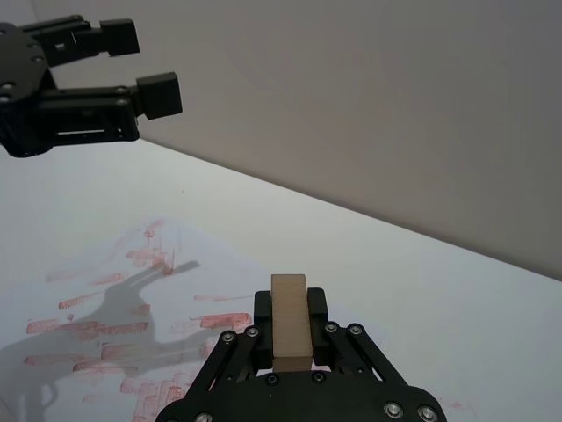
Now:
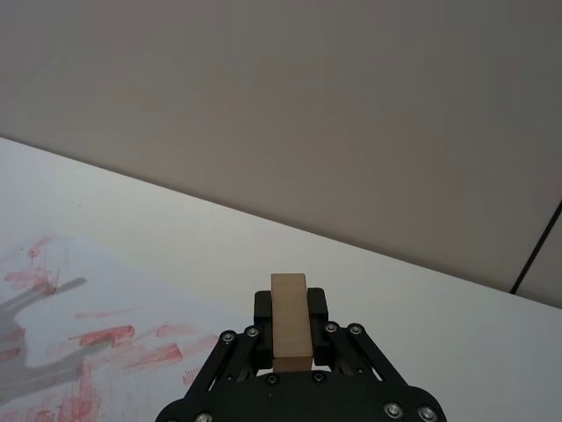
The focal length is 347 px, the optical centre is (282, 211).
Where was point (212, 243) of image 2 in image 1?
[318, 238]
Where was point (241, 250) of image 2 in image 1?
[348, 247]
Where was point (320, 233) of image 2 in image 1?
[429, 236]
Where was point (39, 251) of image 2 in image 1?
[153, 233]
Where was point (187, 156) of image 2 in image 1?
[290, 149]
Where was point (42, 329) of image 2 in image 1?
[165, 307]
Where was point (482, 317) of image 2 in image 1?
out of view
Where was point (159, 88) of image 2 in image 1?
[269, 80]
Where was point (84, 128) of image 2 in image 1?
[188, 120]
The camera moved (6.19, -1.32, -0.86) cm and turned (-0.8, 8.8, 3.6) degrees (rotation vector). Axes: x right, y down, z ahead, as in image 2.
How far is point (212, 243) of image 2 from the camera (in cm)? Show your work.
Match in image 1: (318, 238)
Lens distortion: small
Corrected for the turn = (318, 238) rotated by (0.8, -8.8, -3.6) degrees = (266, 232)
Parallax in x = 266 - 212 = 54 px
Pixels from centre = 266 - 282 = -16 px
Depth = (focal length · move right - pixels from centre · move ahead) / parallax = (347 · 6.19 - (-16) · (-0.86)) / 54 = (2147.93 - 13.76) / 54 = 2134.17 / 54 = 39.5 cm
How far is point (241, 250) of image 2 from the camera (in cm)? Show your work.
Match in image 1: (348, 247)
Lens distortion: small
Corrected for the turn = (348, 247) rotated by (0.8, -8.8, -3.6) degrees = (296, 239)
Parallax in x = 296 - 241 = 55 px
Pixels from centre = 296 - 282 = 14 px
Depth = (focal length · move right - pixels from centre · move ahead) / parallax = (347 · 6.19 - 14 · (-0.86)) / 55 = (2147.93 - (-12.04)) / 55 = 2159.97 / 55 = 39.3 cm
